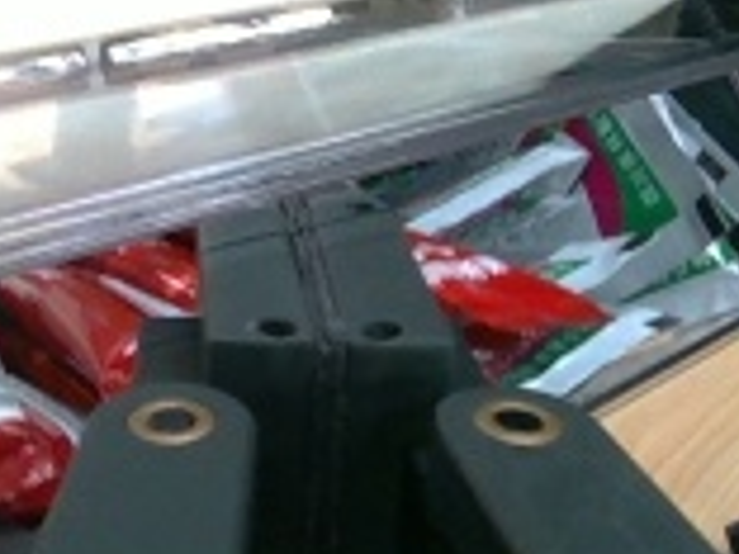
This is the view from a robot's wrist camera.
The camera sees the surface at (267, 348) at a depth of 8.8 cm.
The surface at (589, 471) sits 7.5 cm from the camera.
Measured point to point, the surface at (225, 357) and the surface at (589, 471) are 3.2 cm apart.
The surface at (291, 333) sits 9.2 cm from the camera.
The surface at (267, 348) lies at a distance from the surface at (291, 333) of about 0.4 cm.
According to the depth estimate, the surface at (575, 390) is 21.5 cm from the camera.
